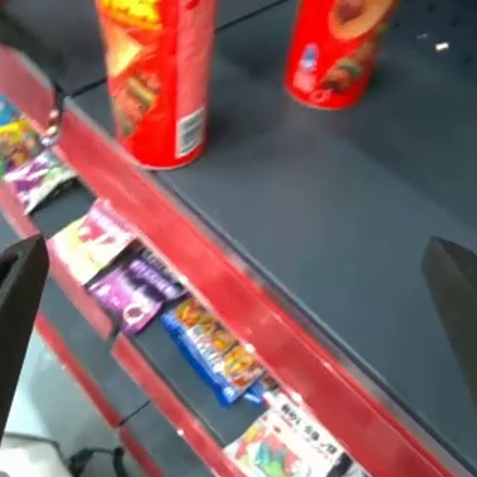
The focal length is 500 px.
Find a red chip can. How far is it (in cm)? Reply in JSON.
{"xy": [341, 24], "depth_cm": 33.7}
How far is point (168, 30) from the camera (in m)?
0.257
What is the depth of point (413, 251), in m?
0.322
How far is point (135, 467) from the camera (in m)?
1.073
